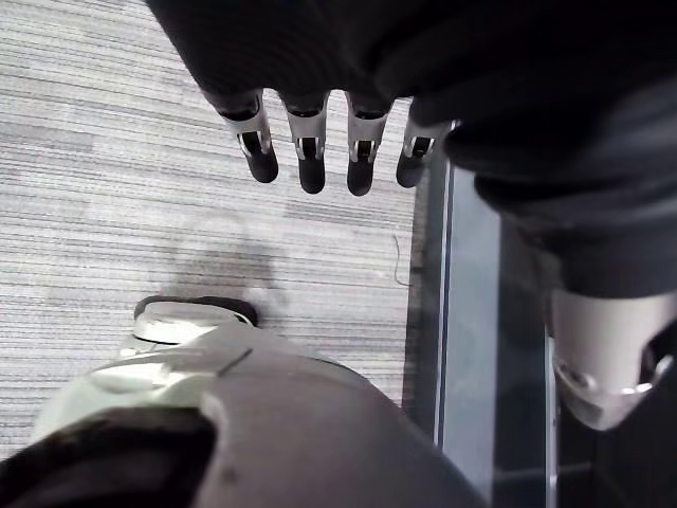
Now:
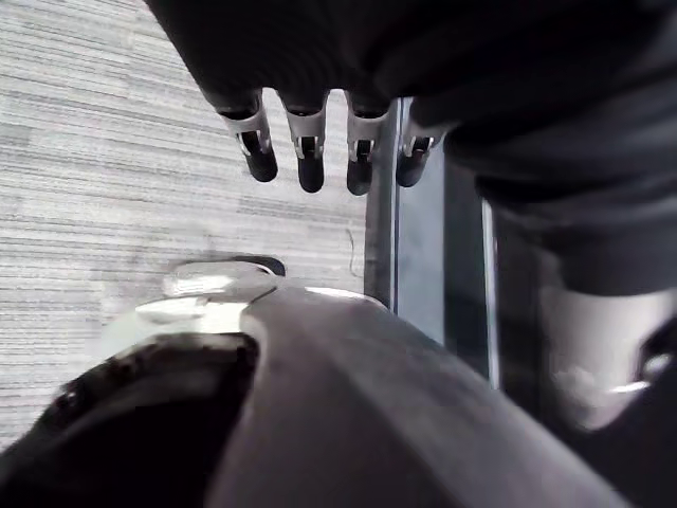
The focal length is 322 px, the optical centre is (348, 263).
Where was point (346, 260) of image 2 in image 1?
[391, 267]
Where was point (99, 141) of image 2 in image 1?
[157, 147]
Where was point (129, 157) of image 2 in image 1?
[184, 162]
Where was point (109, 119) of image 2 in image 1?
[165, 125]
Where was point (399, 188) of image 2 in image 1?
[451, 194]
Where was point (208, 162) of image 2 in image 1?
hidden
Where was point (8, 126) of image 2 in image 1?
[73, 133]
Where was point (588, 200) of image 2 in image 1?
on the gripper
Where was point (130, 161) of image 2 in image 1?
[185, 166]
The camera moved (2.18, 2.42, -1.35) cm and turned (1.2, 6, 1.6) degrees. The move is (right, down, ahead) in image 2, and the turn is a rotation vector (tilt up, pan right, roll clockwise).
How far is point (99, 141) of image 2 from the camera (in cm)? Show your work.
In image 1: (157, 147)
Lens distortion: small
Without the rotation = (157, 147) rotated by (-1.2, -6, -1.6) degrees = (107, 153)
Disparity in y = 153 - 141 = 12 px
Pixels from centre = 153 - 263 = -110 px
Depth = (focal length * move down - pixels from centre * move ahead) / disparity = (322 * 2.42 - (-110) * (-1.35)) / 12 = (779.24 - 148.5) / 12 = 630.74 / 12 = 52.6 cm
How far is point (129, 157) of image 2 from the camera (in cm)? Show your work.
In image 1: (184, 162)
Lens distortion: small
Without the rotation = (184, 162) rotated by (-1.2, -6, -1.6) degrees = (137, 169)
Disparity in y = 169 - 157 = 12 px
Pixels from centre = 169 - 263 = -94 px
Depth = (focal length * move down - pixels from centre * move ahead) / disparity = (322 * 2.42 - (-94) * (-1.35)) / 12 = (779.24 - 126.9) / 12 = 652.34 / 12 = 54.4 cm
